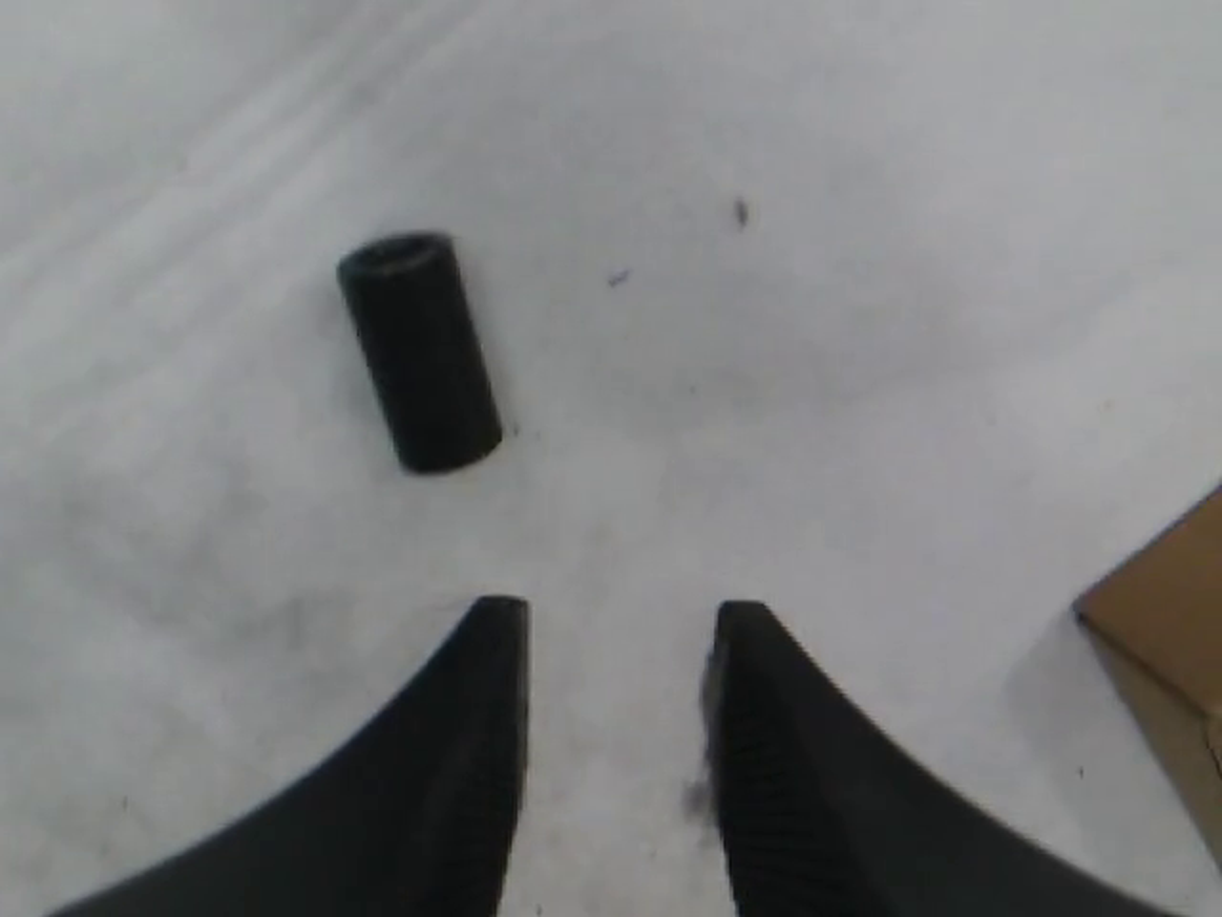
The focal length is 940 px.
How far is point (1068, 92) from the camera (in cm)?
18.1
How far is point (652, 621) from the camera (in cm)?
19.8
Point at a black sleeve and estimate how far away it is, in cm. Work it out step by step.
Location: (422, 348)
Endpoints: (389, 238), (452, 470)
Size in the image = sqrt((452 - 389)^2 + (470 - 238)^2) = 240 px
True size: about 3.9 cm
Distance from the camera = focal length * true size / size in the image = 940 * 3.9 / 240 = 15.3 cm
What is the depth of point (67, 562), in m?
0.16
